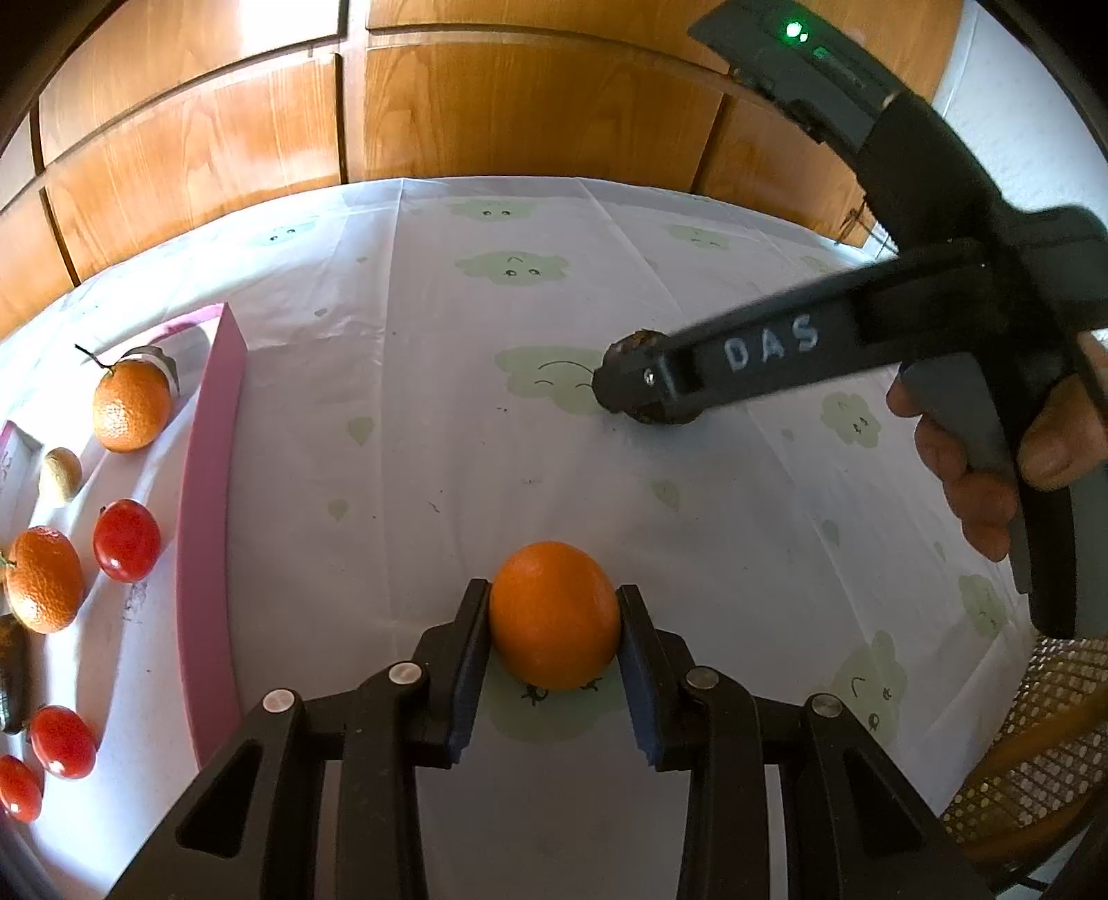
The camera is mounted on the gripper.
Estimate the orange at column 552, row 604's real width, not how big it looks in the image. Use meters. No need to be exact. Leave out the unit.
0.03
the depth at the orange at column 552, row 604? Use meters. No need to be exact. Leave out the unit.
0.10
